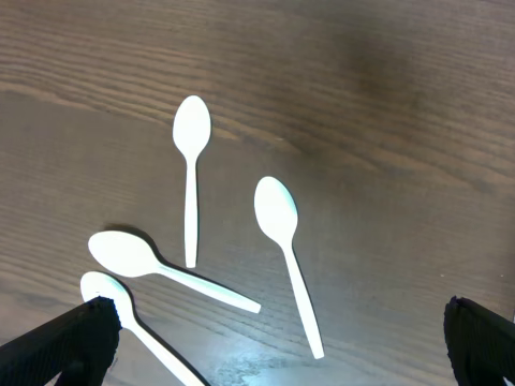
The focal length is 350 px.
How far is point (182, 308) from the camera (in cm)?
32.1
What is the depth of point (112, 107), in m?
0.355
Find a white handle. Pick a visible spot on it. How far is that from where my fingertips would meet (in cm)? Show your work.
Where the fingertips would meet: pixel (273, 316), depth ≈ 9.5 cm
White handle: pixel (302, 296), depth ≈ 31.5 cm
Forward = object depth − fingertip depth = 31.5 − 9.5 = 22.0 cm
Right of the fingertips ≈ 2.3 cm
Down from the fingertips ≈ 5.9 cm
Total distance = √(forward² + right² + down²) = √(22.0² + 2.3² + 5.9²) = 22.9 cm
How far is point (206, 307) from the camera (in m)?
0.320
